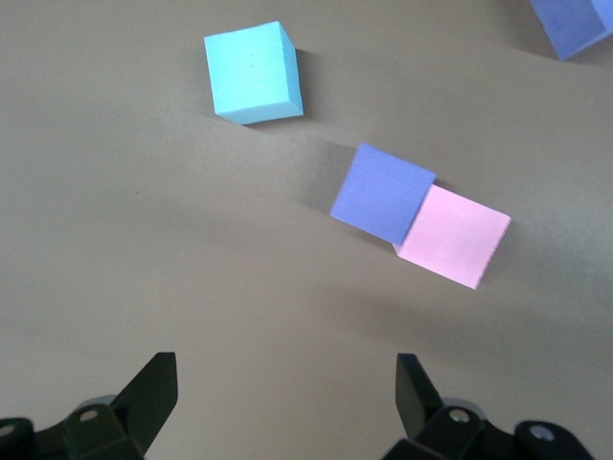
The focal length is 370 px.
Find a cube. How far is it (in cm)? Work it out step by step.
Location: (454, 237)
Opposite edges: (417, 218), (492, 255)
Size in pixels = sqrt((492 - 417)^2 + (255 - 218)^2) = 84 px
Real size ≈ 6.1 cm
Distance = focal length * real size / size in pixels = 370 * 6.1 / 84 = 26.9 cm
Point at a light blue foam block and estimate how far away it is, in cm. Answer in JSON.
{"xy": [576, 24], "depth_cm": 26.4}
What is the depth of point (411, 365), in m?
0.135
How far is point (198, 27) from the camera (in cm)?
34.3
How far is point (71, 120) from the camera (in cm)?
37.6
